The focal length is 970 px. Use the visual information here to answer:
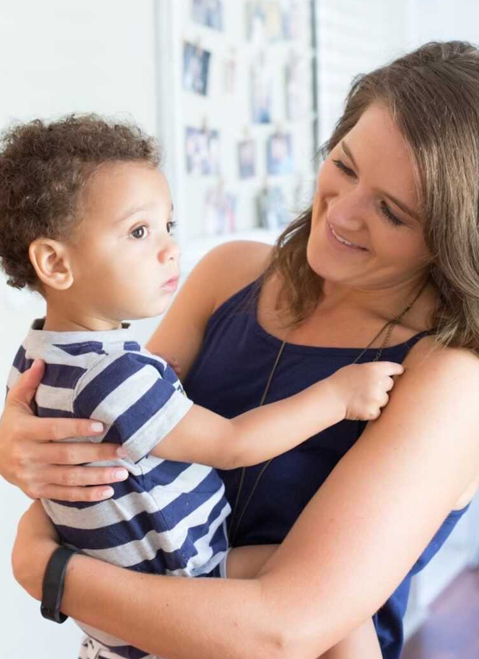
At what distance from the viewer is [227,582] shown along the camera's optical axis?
1.11 meters

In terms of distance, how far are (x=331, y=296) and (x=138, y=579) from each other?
1.83ft

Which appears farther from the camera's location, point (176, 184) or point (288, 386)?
point (176, 184)

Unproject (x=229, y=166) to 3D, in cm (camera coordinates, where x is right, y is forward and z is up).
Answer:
(-3, 281, 47)

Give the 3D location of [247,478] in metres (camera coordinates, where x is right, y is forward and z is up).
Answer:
(0.01, 1.34, -0.21)

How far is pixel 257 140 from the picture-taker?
2935 millimetres

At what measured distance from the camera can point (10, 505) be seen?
212 cm

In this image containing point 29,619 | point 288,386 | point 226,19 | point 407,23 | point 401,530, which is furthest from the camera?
point 407,23

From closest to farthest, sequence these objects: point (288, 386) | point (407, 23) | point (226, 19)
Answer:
point (288, 386) → point (226, 19) → point (407, 23)

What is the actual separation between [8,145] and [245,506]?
57 centimetres

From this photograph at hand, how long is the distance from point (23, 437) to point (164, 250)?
0.93ft

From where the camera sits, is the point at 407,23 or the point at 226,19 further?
the point at 407,23

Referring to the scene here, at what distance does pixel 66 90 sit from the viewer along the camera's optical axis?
7.09 feet

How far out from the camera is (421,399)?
1.18m

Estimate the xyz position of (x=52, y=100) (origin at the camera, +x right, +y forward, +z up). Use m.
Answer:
(-0.41, 2.13, 0.50)

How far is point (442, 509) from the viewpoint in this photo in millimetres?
1180

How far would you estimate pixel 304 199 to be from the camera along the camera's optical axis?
9.88 ft

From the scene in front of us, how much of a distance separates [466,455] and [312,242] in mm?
364

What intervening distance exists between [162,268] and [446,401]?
1.26ft

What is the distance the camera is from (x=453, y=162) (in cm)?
120

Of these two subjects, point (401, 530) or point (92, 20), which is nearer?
point (401, 530)

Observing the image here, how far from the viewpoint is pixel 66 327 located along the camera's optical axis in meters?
1.20

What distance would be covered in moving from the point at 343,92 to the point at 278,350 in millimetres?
2169
